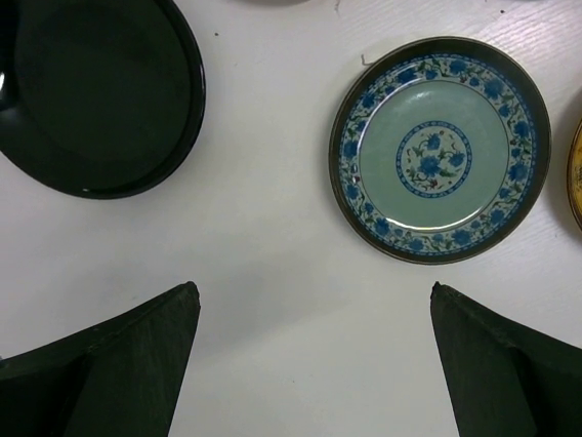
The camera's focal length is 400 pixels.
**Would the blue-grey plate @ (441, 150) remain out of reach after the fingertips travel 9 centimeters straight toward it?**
yes

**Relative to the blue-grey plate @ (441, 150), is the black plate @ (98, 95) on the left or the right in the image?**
left

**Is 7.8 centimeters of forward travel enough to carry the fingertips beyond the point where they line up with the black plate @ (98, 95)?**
no

